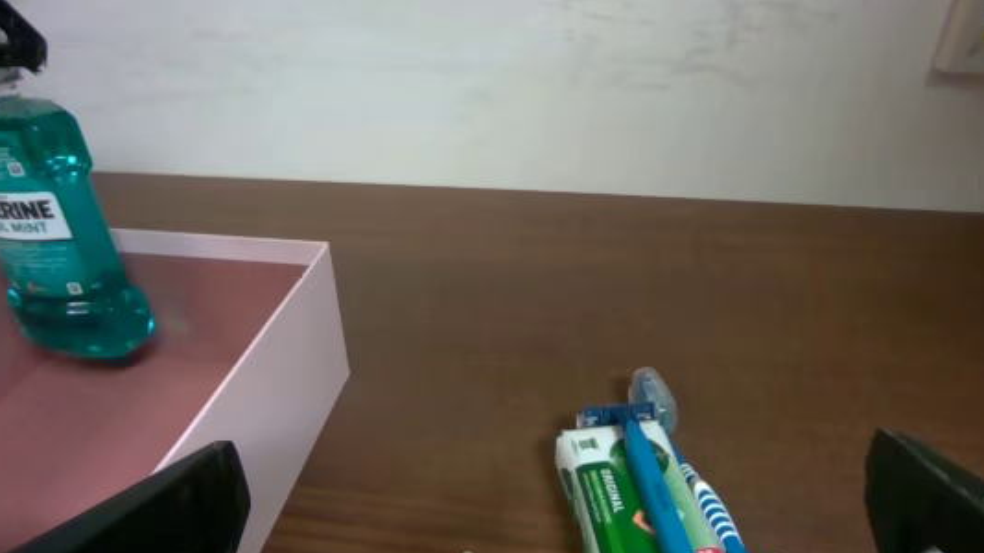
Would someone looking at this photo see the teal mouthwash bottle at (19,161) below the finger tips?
No.
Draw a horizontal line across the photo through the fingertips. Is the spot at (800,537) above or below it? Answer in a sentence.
In the photo, the spot at (800,537) is below the fingertips.
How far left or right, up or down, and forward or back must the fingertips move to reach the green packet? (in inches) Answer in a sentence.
Move the gripper 1 in to the right, 5 in down and 5 in forward.
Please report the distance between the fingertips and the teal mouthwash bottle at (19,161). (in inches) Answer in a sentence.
I'd put it at 12 in.
